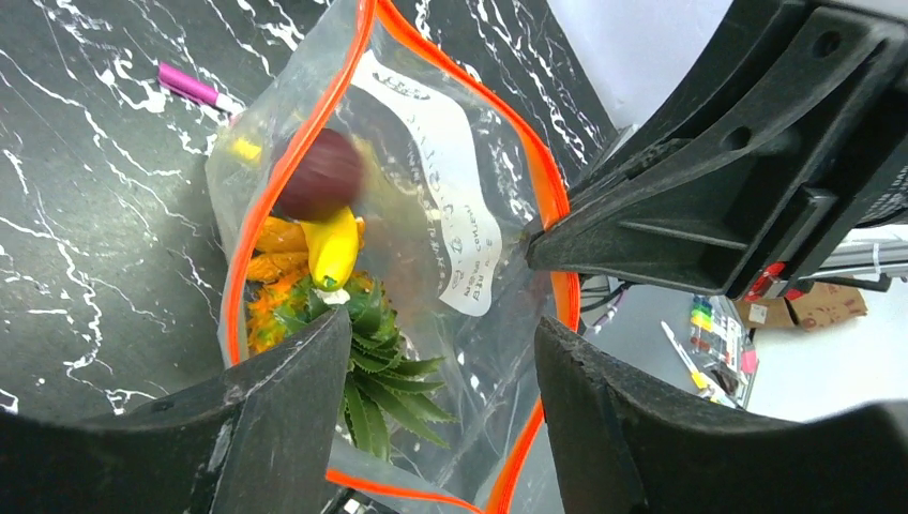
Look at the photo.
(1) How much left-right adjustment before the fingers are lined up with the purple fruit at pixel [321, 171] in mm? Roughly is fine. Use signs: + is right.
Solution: -63
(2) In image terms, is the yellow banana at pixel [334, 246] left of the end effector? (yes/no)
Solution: yes
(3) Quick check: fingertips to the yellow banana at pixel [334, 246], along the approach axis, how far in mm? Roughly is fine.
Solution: 88
